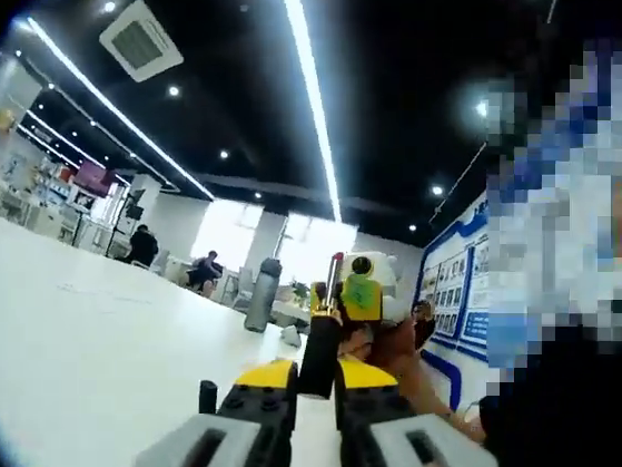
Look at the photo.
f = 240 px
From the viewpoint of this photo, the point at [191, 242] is 508.9 cm away.
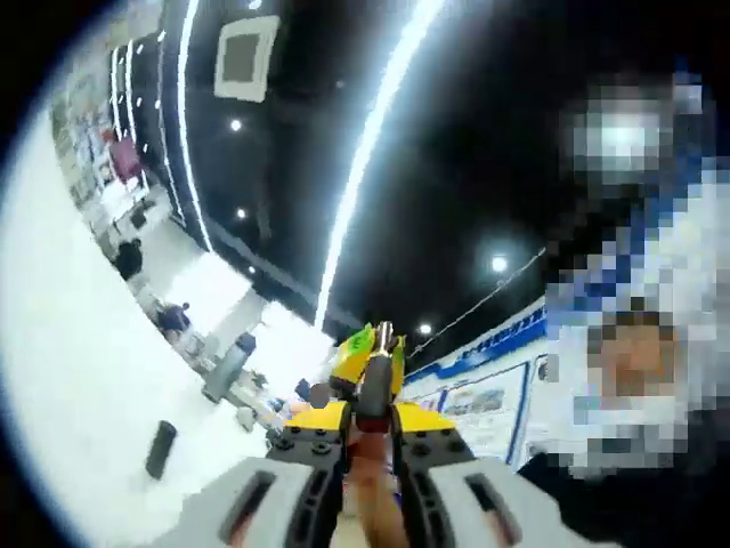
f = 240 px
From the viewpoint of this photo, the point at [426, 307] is 308.5 cm away.
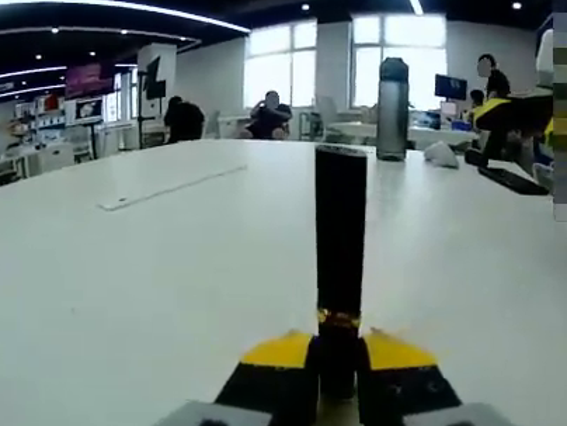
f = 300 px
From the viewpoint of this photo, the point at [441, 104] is 340.5 cm away.
